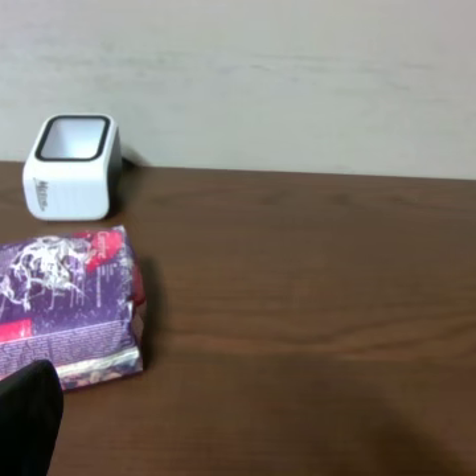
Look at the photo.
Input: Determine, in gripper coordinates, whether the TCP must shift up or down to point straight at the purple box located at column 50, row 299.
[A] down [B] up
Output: A
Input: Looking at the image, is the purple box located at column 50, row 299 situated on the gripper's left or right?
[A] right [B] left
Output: B
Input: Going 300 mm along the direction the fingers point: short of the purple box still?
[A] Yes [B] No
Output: B
